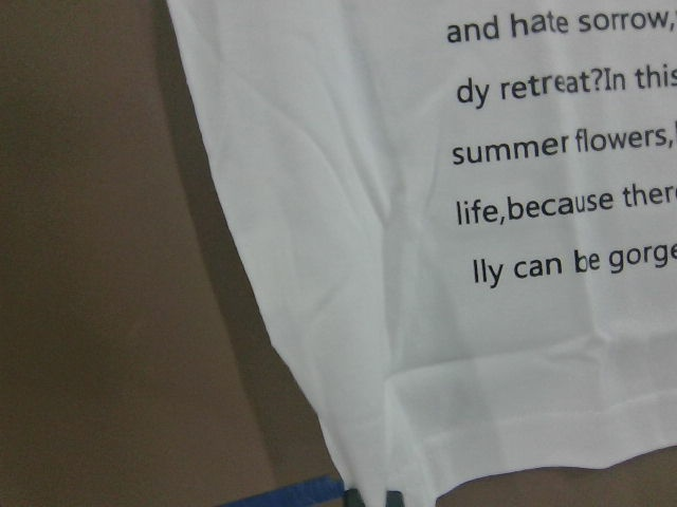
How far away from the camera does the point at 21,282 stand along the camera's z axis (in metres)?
0.17

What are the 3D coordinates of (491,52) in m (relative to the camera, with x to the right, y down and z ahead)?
(0.057, -0.076, 0.183)

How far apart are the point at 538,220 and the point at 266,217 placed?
0.339ft

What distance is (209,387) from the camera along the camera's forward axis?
7.11 inches

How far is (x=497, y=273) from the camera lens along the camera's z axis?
18.8 cm

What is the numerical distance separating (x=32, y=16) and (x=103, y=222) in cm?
7.4

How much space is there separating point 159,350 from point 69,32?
11.6cm

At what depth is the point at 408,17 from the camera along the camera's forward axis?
0.18 m

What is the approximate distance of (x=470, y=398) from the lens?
7.48 inches

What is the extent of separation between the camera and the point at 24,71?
0.17m

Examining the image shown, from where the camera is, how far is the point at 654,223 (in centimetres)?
19.3

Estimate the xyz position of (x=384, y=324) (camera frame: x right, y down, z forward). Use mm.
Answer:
(17, 25, 181)

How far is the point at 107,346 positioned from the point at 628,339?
0.653 feet

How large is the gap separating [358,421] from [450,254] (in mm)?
71

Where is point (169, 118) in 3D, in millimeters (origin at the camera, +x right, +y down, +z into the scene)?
(-60, -49, 174)

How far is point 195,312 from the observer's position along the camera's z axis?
0.586ft

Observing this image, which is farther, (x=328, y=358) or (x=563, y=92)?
(x=563, y=92)

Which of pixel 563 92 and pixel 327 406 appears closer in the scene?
pixel 327 406

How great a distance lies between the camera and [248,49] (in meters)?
0.17

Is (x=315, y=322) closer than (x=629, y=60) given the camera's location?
Yes

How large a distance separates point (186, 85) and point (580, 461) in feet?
0.69
